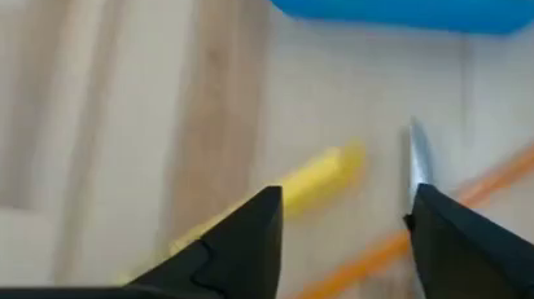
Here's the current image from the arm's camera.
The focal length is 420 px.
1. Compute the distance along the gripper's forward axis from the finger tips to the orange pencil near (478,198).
Looks like 0.066 metres.
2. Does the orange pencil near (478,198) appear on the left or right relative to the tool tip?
Hmm, right.
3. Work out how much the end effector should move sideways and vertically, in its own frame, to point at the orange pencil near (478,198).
Shift 0.064 metres to the right and 0.036 metres down.
